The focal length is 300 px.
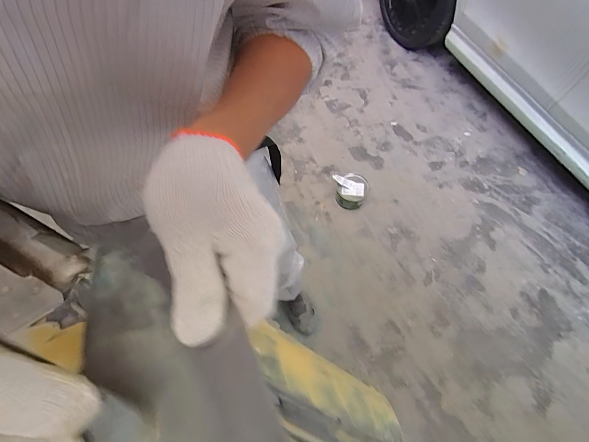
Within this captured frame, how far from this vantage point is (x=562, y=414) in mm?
1091

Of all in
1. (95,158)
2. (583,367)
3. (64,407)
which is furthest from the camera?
(583,367)

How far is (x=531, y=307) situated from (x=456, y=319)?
350 millimetres

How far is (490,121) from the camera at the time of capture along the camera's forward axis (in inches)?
60.71

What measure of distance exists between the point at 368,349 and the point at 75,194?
115.7 cm

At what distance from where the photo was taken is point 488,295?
1.265m

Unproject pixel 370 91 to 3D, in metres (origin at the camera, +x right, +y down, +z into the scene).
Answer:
(0.426, -0.727, 1.662)

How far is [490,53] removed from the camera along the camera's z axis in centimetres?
136.4

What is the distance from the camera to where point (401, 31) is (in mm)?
1718

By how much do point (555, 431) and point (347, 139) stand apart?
4.795 ft

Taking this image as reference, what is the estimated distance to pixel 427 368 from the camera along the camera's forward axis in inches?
45.33

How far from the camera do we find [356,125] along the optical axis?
160.4 cm

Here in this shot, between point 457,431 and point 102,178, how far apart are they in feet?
4.456

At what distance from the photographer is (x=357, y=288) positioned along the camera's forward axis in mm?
1287

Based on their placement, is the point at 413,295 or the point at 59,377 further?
the point at 413,295

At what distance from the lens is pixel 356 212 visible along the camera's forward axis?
1409 millimetres

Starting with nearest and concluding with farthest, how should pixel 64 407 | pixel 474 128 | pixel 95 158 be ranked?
pixel 64 407
pixel 95 158
pixel 474 128

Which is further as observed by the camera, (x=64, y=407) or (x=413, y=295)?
(x=413, y=295)

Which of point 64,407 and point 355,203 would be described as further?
point 355,203

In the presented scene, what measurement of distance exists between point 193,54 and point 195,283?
0.154 metres

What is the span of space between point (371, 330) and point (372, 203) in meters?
0.574

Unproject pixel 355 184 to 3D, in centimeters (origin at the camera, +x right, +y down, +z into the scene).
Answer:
(27.7, -16.9, 135.6)

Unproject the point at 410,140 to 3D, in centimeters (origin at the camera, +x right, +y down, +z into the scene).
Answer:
(60.0, -41.5, 152.9)
